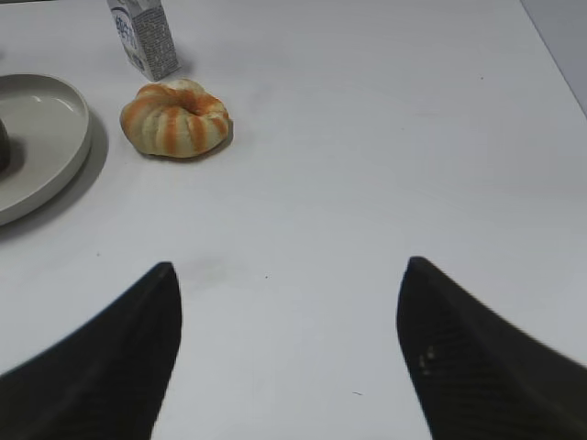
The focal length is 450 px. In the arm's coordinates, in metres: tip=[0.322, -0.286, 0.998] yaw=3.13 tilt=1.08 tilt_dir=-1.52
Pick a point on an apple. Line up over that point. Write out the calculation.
Apple: at (5, 146)
Going straight down, the gripper lands: below the image
Error right in the image: about -0.292 m
Error up in the image: about 0.261 m
Image right, in the arm's axes = (cos(yaw), sin(yaw)) = (cos(3.13), sin(3.13)) = (-1.000, 0.012)
Image up, in the arm's axes = (-sin(yaw), cos(yaw)) = (-0.012, -1.000)
Move = error right * image right + error up * image up = -0.292 * (-1.000, 0.012) + 0.261 * (-0.012, -1.000) = (0.289, -0.265) m
Goal = tip + move = (0.322, -0.286) + (0.289, -0.265) = (0.611, -0.551) m
Distance to move = sqrt(0.289^2 + (-0.265)^2) = 0.392 m
Lined up before the move (within 0.02 m)? 0.392 >= 0.02, so no
